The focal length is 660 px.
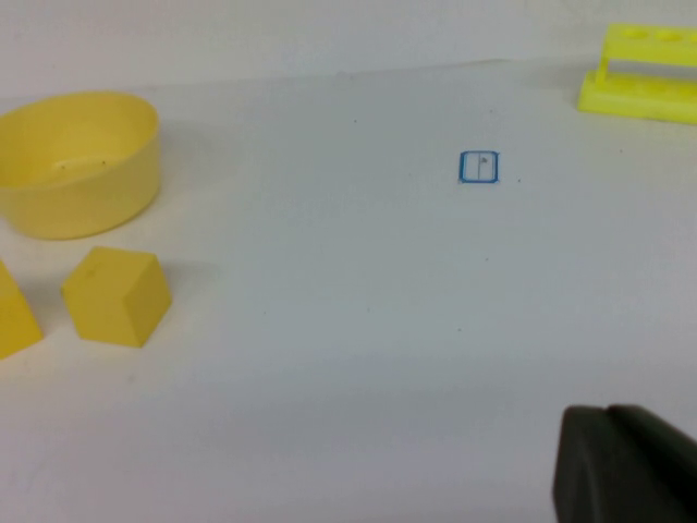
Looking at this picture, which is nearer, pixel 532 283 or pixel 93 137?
pixel 532 283

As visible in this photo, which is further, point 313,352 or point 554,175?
point 554,175

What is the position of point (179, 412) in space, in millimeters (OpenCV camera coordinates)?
(-83, 68, 328)

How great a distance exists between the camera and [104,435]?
12.66 inches

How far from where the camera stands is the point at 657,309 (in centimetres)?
35.9

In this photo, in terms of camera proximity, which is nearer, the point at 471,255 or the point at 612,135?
the point at 471,255

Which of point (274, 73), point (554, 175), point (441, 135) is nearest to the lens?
point (554, 175)

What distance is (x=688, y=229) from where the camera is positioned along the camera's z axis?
0.407 metres

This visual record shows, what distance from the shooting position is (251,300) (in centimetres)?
38.6

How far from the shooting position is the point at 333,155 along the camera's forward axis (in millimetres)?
499

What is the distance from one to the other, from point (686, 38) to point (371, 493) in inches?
16.30

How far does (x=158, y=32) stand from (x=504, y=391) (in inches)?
17.23

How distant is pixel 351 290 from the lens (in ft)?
1.267

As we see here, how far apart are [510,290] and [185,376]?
0.185 m

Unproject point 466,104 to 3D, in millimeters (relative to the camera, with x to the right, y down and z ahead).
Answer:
(99, -141, 544)

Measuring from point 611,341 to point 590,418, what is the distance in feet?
0.839

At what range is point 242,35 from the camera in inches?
22.79

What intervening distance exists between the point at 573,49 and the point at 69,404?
50.5 cm

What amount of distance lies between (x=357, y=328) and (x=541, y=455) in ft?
0.381

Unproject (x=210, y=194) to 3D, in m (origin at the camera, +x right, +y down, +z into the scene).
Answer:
(-0.096, -0.058, 0.470)

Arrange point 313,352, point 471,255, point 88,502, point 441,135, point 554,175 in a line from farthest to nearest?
point 441,135
point 554,175
point 471,255
point 313,352
point 88,502

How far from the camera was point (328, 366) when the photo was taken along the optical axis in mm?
344

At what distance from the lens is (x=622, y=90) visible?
0.511 m
